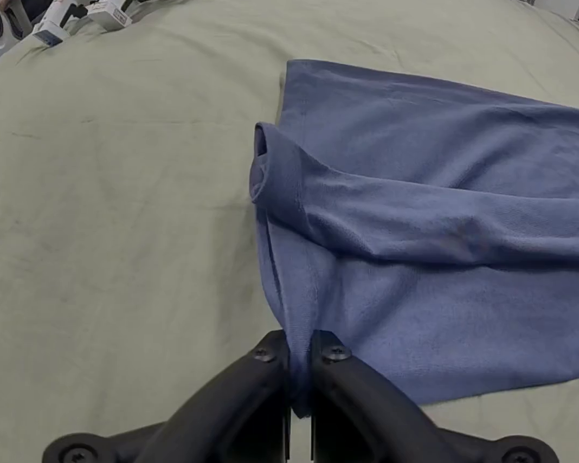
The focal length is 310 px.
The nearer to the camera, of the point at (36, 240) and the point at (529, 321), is the point at (529, 321).
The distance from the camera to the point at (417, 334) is 14 cm.
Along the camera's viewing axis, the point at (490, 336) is 14 cm out.
